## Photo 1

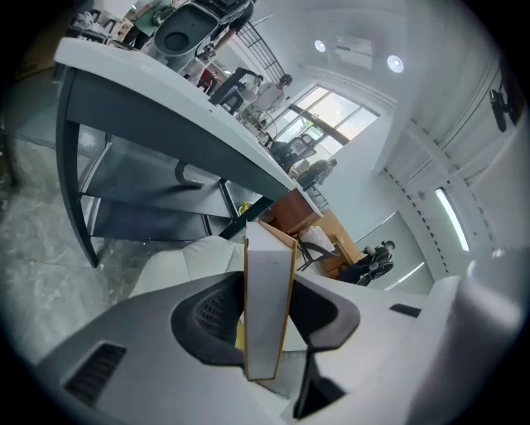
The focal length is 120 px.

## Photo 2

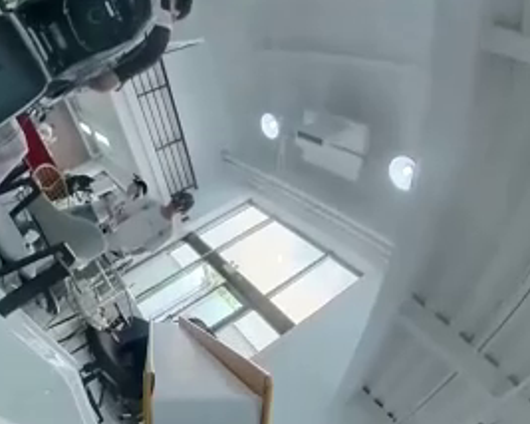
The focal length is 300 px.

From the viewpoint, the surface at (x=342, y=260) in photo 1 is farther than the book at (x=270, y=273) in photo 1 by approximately 2.85 metres.
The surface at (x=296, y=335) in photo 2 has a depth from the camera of 4.65 metres.
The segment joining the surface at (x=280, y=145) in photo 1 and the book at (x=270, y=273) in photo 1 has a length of 2.46 metres.
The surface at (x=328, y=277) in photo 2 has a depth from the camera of 5.72 metres.
